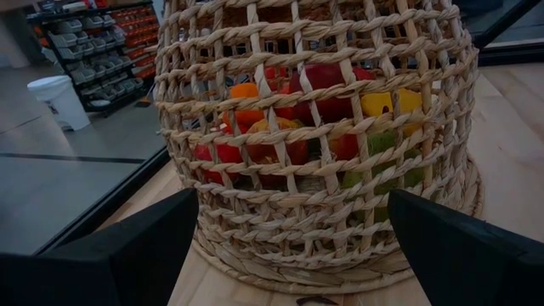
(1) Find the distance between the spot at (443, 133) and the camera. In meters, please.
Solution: 0.202 m
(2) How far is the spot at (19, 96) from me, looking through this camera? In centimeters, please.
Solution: 440.8 cm
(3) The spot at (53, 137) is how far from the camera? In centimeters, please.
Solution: 365.2 cm
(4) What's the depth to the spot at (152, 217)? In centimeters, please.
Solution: 7.8 cm
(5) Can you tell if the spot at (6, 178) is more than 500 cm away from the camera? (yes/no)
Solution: no
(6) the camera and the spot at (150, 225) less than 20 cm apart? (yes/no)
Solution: yes
